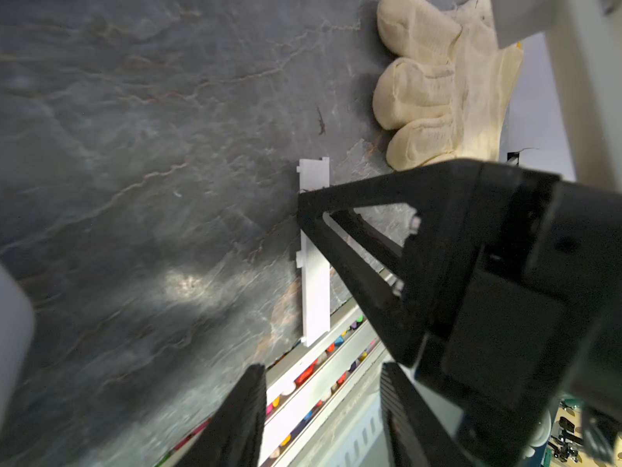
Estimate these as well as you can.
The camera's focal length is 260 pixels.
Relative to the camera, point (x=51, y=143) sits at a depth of 3.0 inches.
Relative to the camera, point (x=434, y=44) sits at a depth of 7.0 inches.
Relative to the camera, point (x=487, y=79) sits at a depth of 9.7 inches.
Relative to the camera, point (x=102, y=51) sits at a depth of 3.2 inches.
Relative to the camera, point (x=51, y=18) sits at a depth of 2.9 inches.
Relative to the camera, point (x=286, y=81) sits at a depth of 4.9 inches.
